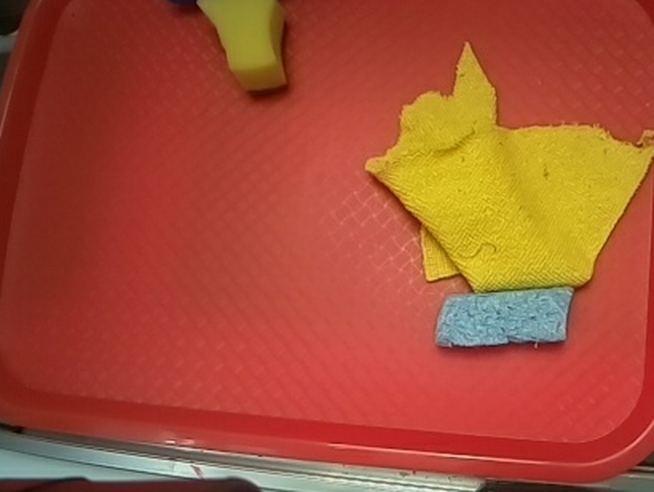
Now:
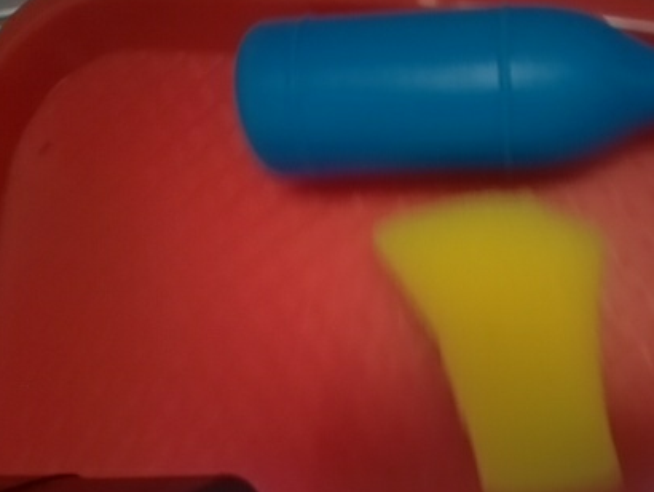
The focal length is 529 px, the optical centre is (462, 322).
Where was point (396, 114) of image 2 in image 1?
out of view
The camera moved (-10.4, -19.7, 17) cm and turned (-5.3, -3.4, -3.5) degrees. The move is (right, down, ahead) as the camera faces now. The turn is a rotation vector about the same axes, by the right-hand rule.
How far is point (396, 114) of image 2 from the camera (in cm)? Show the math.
In image 1: out of view, so can't triangulate
Depth ~ 11.0 cm
